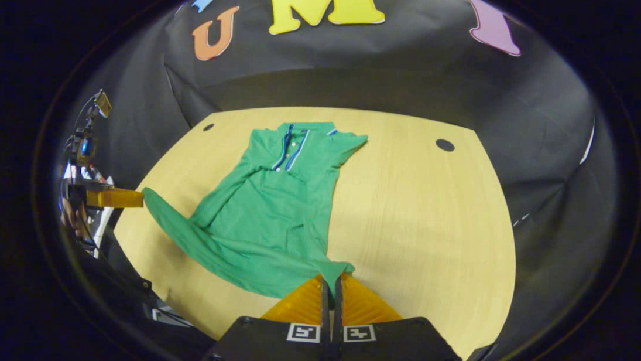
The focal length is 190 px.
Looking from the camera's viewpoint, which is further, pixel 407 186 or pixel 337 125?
pixel 337 125

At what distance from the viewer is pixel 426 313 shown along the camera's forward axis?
0.529ft

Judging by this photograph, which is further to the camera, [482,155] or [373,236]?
[482,155]

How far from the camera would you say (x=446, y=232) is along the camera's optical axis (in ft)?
0.813

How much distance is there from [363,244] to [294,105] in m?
0.580

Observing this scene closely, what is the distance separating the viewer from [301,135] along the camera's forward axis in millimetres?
479

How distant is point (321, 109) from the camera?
0.600 meters

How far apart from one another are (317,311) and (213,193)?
0.348 metres

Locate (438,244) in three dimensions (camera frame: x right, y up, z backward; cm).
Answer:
(18.5, -11.1, -23.7)

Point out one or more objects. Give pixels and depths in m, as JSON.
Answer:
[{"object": "collar", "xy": [288, 147], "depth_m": 0.448}]

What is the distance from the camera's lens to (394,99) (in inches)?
19.01

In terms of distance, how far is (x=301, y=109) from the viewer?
620mm

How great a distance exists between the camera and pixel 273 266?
233mm

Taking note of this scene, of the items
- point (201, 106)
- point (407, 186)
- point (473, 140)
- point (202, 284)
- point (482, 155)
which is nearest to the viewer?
point (202, 284)

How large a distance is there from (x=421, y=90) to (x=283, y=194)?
48.0cm

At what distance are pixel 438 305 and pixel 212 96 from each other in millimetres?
1044

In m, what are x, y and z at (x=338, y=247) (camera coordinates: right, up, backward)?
(0.025, -0.112, -0.263)

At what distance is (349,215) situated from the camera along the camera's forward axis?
0.984 ft
